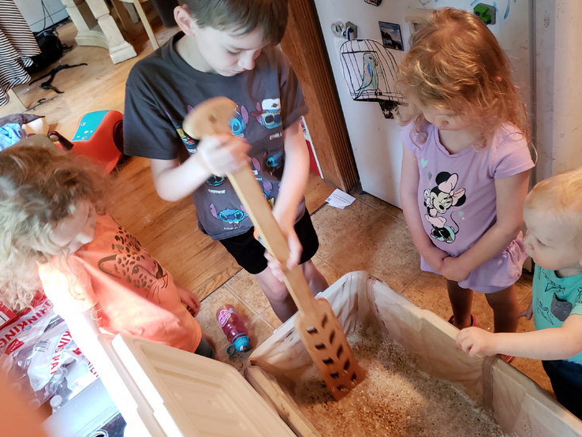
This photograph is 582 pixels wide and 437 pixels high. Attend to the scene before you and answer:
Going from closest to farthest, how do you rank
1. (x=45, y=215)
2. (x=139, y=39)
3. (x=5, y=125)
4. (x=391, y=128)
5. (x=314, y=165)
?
1. (x=45, y=215)
2. (x=391, y=128)
3. (x=314, y=165)
4. (x=5, y=125)
5. (x=139, y=39)

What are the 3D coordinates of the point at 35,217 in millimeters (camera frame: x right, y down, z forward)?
(-419, -3, 826)

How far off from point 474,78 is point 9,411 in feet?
2.32

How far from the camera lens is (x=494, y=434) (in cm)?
97

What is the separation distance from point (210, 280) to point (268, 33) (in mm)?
1085

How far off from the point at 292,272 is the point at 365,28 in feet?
2.27

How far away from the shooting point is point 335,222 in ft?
5.53

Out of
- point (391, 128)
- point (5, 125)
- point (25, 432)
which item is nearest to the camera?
point (25, 432)

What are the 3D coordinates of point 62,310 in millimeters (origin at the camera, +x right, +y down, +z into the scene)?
(-398, 160, 881)

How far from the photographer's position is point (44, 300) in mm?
1504

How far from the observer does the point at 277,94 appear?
907 millimetres

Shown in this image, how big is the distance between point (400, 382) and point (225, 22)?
0.84 meters

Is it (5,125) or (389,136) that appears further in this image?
(5,125)

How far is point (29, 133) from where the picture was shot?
2.28 m

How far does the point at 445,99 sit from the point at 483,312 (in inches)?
29.1

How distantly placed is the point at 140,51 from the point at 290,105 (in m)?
2.78

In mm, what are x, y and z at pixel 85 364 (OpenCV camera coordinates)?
(-530, 376, 1308)

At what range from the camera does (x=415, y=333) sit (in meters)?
1.03

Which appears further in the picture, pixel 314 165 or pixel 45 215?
pixel 314 165

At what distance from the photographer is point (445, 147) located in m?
0.86

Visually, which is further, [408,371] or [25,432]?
[408,371]

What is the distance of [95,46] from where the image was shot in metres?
3.65

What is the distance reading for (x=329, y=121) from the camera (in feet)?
5.20
